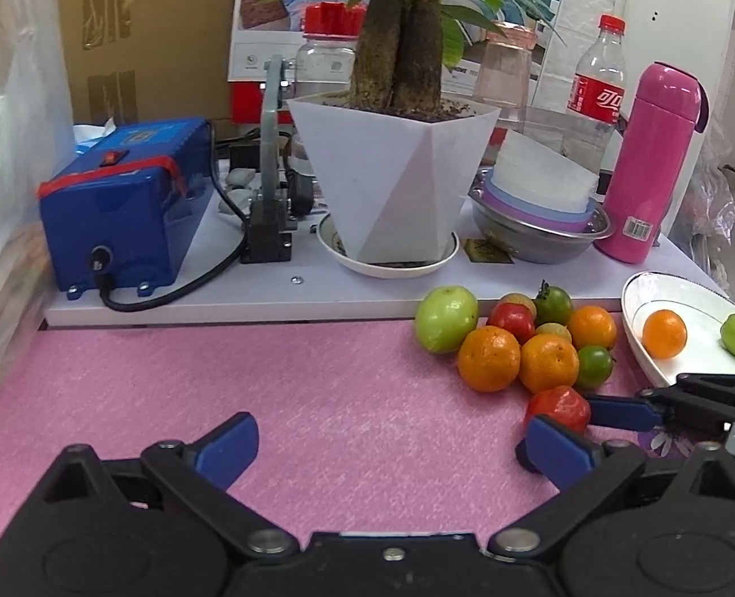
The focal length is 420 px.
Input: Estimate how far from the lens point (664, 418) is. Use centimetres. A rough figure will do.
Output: It's 17 cm away.
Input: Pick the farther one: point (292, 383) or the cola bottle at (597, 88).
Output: The cola bottle at (597, 88) sits farther back.
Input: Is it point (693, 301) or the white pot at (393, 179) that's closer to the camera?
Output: The white pot at (393, 179).
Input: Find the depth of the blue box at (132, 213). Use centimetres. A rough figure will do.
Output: Close to 24 cm.
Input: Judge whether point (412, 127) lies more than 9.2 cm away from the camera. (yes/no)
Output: yes
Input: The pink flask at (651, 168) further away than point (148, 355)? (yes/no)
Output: yes
